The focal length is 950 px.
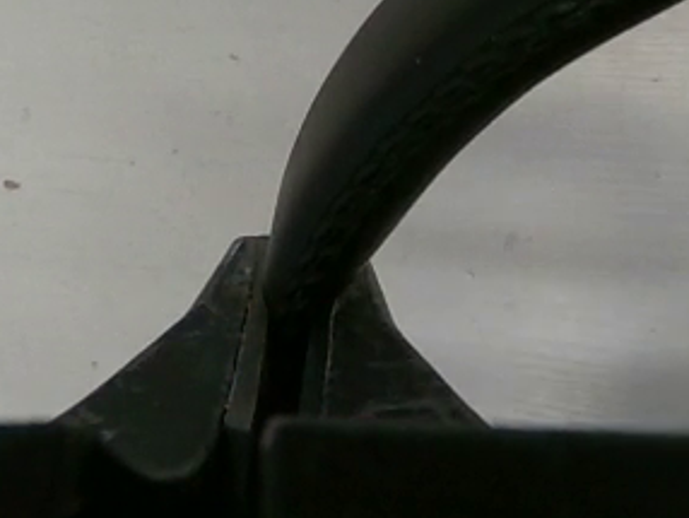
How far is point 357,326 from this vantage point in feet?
0.346

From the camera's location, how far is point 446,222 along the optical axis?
0.357 meters

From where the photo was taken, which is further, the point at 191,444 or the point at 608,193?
the point at 608,193

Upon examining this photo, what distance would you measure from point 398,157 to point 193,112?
28.1 cm

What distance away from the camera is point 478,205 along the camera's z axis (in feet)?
1.163

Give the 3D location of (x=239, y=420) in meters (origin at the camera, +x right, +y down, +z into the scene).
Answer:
(-0.009, 0.014, 0.086)

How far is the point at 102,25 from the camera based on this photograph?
36.9 centimetres

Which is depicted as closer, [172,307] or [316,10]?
[316,10]

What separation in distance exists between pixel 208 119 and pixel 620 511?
0.345m

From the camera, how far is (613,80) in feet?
1.118

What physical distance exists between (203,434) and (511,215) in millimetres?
288

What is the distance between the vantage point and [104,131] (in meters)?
0.374

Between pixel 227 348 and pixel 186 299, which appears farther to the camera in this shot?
pixel 186 299

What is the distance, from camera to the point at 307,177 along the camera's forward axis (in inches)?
4.15

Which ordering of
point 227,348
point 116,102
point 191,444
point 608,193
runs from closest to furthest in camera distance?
1. point 191,444
2. point 227,348
3. point 608,193
4. point 116,102

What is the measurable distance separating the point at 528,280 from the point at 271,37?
134mm

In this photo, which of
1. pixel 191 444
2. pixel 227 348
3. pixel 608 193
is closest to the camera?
pixel 191 444

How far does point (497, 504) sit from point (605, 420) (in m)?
0.341

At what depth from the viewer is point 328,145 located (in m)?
0.103

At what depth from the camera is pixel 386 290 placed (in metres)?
0.364

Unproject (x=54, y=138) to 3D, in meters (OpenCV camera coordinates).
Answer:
(-0.117, -0.049, 0.378)

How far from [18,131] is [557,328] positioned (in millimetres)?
227

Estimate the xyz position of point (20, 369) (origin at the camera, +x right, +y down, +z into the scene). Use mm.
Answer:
(-133, 45, 393)
